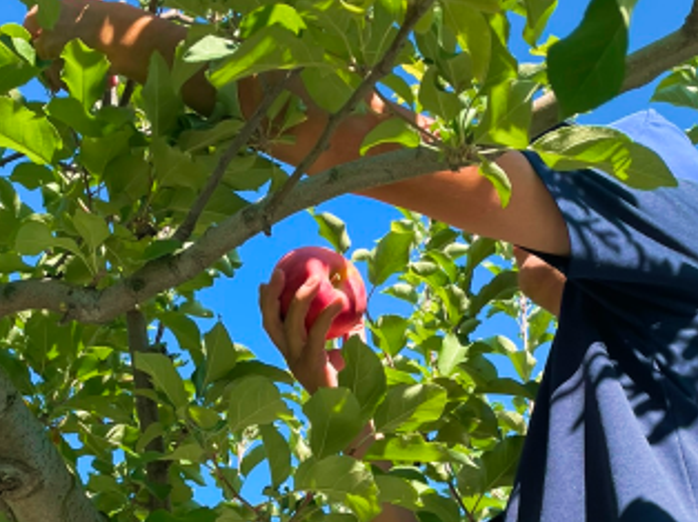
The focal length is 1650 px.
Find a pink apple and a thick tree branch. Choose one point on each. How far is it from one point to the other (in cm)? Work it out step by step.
Pink apple: pixel (327, 289), depth ≈ 136.9 cm
Thick tree branch: pixel (205, 245), depth ≈ 113.3 cm
Difference in the image plane ≈ 10.3 cm
Depth difference = 136.9 − 113.3 = 23.6 cm
Straight-line distance = √(difference in the image plane² + depth difference²) = √(10.3² + 23.6²) = 25.7 cm
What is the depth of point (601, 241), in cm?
117.8
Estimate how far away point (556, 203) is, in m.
1.189
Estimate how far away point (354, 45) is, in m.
1.016
